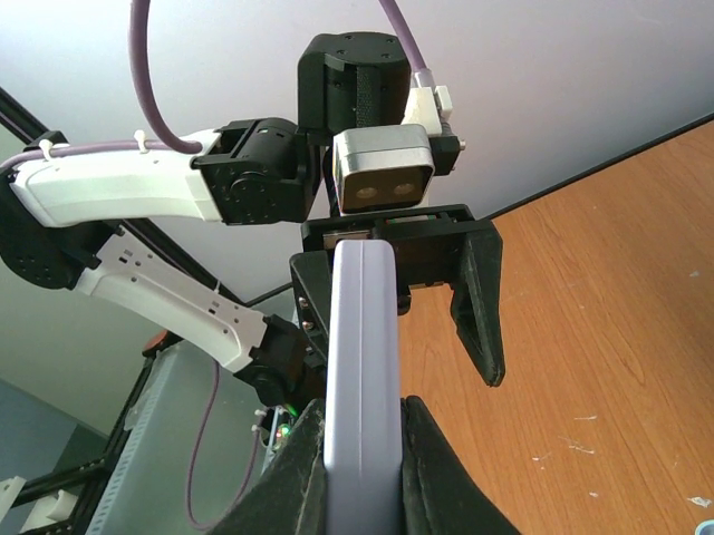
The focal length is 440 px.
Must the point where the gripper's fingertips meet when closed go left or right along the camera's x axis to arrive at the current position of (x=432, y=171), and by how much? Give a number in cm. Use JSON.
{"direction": "right", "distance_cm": 3.2}

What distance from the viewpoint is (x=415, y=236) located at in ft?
0.775

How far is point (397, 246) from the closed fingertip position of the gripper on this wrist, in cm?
15.1

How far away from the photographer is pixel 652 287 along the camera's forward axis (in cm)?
44.9

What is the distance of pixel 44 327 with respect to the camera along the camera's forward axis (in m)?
1.139

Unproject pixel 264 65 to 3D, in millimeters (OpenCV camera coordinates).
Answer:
(-129, -281, 609)

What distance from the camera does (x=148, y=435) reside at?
0.792 m

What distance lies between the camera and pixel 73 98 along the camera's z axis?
65.0 cm

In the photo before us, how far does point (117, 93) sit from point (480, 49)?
1.728 ft

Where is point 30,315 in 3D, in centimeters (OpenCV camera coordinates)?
(-84.1, 13.1, 111.3)

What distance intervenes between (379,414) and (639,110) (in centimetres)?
73.8

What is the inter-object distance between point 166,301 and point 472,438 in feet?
1.139

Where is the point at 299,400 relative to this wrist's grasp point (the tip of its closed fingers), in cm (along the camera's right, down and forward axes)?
(-7.3, 13.8, 45.4)

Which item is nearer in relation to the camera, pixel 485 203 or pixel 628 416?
pixel 628 416

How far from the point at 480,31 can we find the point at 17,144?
2.419ft

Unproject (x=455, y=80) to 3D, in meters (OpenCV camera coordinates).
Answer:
(0.141, -0.263, 0.619)

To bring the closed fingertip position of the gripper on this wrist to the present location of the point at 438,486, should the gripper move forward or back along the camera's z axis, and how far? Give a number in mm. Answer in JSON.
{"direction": "back", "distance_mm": 37}

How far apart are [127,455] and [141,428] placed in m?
0.051

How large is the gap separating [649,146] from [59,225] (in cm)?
72.3

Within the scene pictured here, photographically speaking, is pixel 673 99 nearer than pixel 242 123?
No

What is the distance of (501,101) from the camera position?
0.635 metres

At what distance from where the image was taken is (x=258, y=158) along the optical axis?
0.985ft

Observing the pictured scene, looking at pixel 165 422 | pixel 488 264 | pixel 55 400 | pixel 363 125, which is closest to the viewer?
pixel 488 264

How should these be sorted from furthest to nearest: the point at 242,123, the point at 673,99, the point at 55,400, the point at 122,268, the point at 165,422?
1. the point at 55,400
2. the point at 165,422
3. the point at 673,99
4. the point at 122,268
5. the point at 242,123

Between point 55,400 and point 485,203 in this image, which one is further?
point 55,400

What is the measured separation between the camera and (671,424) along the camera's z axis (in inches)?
14.19

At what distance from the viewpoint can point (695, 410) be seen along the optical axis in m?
0.357
